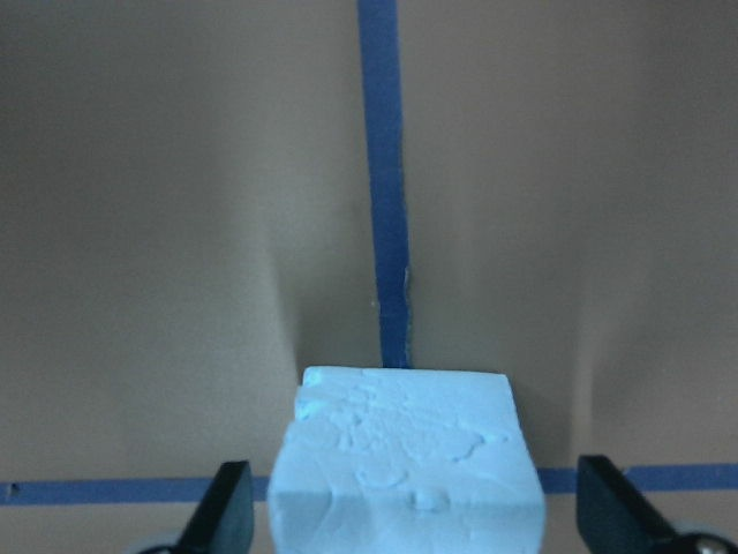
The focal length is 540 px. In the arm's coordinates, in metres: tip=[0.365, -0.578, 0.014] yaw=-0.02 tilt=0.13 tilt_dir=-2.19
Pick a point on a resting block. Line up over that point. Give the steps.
Resting block: at (400, 461)
Spot straight below the gripper: (411, 445)
Gap right in the image ~ -0.002 m
Gap up in the image ~ 0.023 m (measured parallel to the ground, though from here the point appears below the landing spot)
Image right, in the arm's axes = (cos(yaw), sin(yaw)) = (cos(-0.02), sin(-0.02)) = (1.000, -0.020)
Image up, in the arm's axes = (-sin(yaw), cos(yaw)) = (0.020, 1.000)
Move = gap right * image right + gap up * image up = -0.002 * (1.000, -0.020) + 0.023 * (0.020, 1.000) = (-0.002, 0.023) m
New position = tip + move = (0.365, -0.578) + (-0.002, 0.023) = (0.363, -0.555) m
Length of the move = sqrt((-0.002)**2 + 0.023**2) = 0.023 m
Lined up before the move (within 0.02 m)? 0.023 >= 0.02, so no
